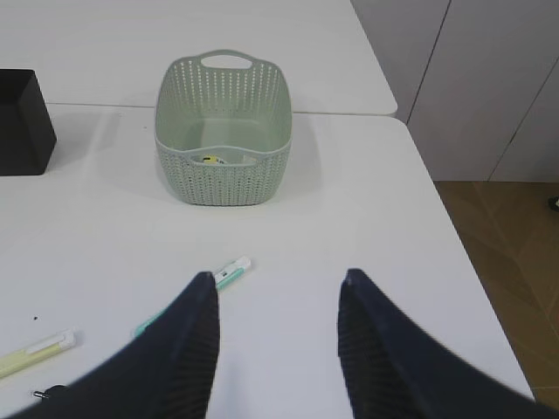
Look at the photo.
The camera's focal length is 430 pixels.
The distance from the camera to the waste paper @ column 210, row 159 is 0.433 metres.
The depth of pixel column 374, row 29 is 1.206 metres.
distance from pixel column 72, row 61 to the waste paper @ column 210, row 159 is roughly 0.441 metres
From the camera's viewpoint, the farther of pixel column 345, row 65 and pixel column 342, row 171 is pixel column 345, row 65.
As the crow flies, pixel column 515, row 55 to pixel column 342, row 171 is 1.018 metres.
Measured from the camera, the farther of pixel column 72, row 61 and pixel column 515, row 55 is pixel column 515, row 55.
